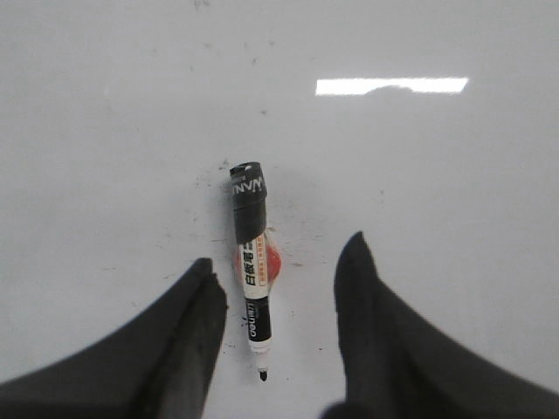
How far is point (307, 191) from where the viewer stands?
27.6cm

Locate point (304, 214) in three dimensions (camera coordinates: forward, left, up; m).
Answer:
(0.280, -0.016, -0.016)

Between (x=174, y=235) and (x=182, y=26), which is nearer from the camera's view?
(x=182, y=26)

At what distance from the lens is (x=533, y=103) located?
0.263 m

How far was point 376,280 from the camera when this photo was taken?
10.0cm

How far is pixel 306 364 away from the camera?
30.0 centimetres

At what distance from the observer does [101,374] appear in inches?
2.57

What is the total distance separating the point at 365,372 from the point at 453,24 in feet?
0.738

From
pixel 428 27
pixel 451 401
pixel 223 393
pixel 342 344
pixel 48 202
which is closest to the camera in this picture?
pixel 451 401

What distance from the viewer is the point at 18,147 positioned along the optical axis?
27.2cm

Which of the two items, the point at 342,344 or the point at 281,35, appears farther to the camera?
the point at 281,35

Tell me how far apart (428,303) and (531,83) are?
0.153 m

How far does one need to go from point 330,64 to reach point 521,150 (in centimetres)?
13.0

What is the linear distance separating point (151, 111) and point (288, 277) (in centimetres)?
13.9

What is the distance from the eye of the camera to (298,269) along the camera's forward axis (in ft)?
0.943

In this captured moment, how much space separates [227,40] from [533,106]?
0.622ft

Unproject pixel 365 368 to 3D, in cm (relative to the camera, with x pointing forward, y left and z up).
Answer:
(9.5, -1.9, -4.0)

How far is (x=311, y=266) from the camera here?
0.287 metres

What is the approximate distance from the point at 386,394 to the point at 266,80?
210mm

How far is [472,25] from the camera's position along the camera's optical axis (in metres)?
0.253

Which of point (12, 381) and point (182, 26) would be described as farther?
point (182, 26)

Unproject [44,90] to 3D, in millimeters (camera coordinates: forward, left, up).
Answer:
(264, 144, 61)

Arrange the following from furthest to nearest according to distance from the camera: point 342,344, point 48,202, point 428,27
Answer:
point 48,202, point 428,27, point 342,344
